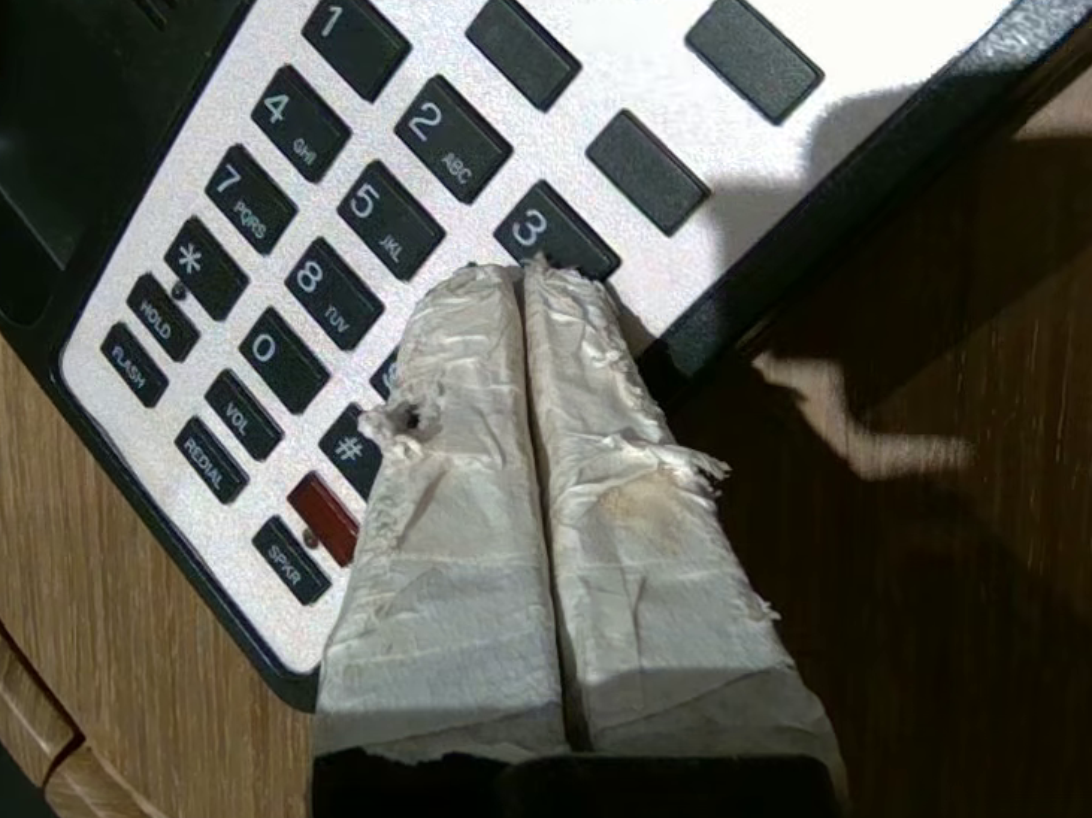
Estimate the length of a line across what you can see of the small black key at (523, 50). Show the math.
True size ≈ 1.6 cm
Opposite edges: (482, 9), (562, 89)
Size in pixels = √((562 − 482)² + (89 − 9)²) = 113 px
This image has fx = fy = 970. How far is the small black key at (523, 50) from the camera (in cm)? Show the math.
Distance = focal length × true size / size in pixels = 970 × 1.6 / 113 = 13.7 cm
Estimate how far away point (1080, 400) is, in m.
0.14
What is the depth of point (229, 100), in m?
0.16
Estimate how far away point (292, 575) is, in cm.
17.5
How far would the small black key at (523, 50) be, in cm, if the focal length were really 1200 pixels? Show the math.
Distance = focal length × true size / size in pixels = 1200 × 1.6 / 113 = 17.0 cm
